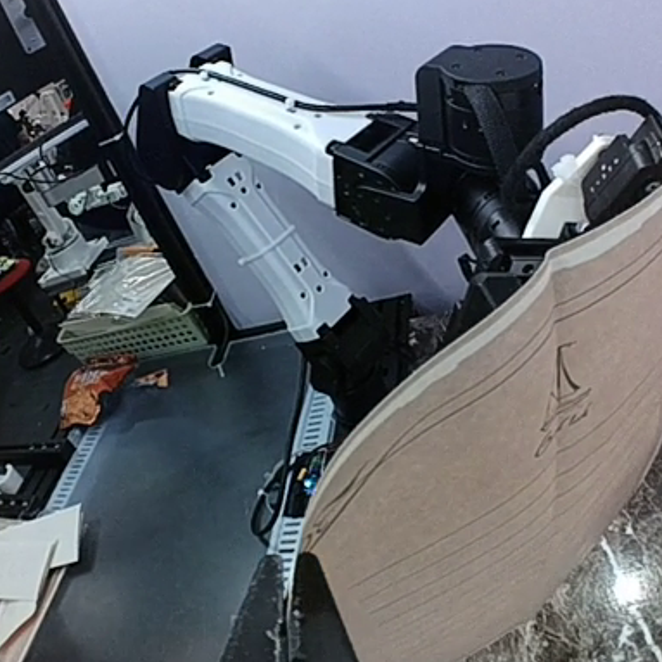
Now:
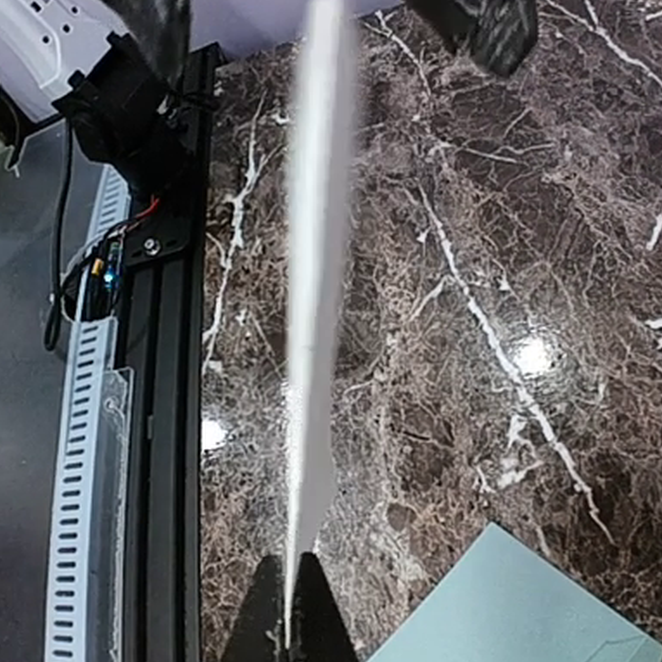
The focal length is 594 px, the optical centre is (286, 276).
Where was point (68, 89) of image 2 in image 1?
[315, 336]
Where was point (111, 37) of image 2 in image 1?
[351, 299]
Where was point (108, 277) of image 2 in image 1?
[307, 483]
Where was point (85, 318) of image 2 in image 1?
[287, 514]
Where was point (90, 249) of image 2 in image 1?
[295, 458]
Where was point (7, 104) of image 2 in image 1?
[220, 311]
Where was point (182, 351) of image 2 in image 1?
hidden
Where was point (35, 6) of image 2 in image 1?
[297, 267]
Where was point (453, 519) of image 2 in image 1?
out of view
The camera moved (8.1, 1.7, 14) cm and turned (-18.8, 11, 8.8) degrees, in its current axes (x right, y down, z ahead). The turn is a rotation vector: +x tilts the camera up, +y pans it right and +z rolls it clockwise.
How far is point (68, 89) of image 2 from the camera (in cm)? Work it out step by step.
Same point in image 1: (315, 336)
Lens distortion: too large to triangulate
Depth ~ 41.1 cm
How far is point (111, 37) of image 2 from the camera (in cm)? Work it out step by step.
Same point in image 1: (351, 299)
Lens distortion: too large to triangulate
Depth ~ 42.1 cm
